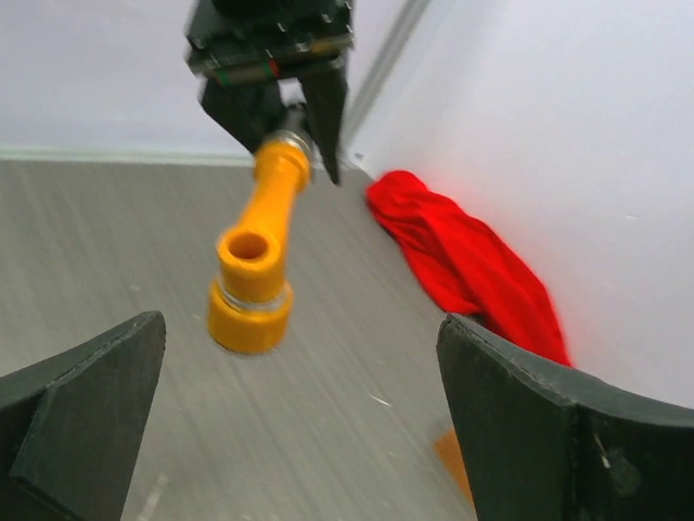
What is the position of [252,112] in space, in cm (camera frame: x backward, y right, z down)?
(-23.7, -4.9, -7.6)

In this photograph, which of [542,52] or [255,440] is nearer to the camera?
[255,440]

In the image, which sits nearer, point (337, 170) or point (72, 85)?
point (337, 170)

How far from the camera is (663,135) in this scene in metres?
0.619

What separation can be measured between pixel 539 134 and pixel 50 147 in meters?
0.691

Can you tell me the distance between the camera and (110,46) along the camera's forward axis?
0.579 meters

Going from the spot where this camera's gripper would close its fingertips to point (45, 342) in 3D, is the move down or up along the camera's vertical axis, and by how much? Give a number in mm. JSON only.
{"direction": "down", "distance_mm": 51}

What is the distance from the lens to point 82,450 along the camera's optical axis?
92mm

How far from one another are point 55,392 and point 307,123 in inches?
7.83

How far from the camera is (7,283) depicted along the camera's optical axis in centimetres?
40.2

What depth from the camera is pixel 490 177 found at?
77.5cm

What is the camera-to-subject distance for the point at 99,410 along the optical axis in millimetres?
99

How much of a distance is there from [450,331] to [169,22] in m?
0.630

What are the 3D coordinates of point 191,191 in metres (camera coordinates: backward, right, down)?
(-0.630, -0.215, -0.095)

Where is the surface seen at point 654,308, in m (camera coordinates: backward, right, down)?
(-0.644, 0.400, 0.063)

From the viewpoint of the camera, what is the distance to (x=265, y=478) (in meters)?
0.394

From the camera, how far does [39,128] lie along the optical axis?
60.0cm

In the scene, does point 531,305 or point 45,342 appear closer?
point 45,342

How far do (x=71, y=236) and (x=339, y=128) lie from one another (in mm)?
377

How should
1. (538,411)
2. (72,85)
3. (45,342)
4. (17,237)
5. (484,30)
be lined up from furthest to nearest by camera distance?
1. (484,30)
2. (72,85)
3. (17,237)
4. (45,342)
5. (538,411)

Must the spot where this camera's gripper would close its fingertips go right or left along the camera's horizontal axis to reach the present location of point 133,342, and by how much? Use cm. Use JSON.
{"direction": "left", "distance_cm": 4.1}

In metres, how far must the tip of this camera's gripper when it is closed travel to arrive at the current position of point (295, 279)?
0.457

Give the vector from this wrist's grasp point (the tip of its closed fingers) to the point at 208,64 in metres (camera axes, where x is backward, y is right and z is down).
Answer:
(-0.064, -0.048, -0.110)

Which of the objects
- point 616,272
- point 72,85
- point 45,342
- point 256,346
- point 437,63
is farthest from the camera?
point 437,63

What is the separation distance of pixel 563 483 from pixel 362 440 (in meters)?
0.418

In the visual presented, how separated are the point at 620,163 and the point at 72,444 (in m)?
0.720

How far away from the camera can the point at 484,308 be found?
2.305 ft
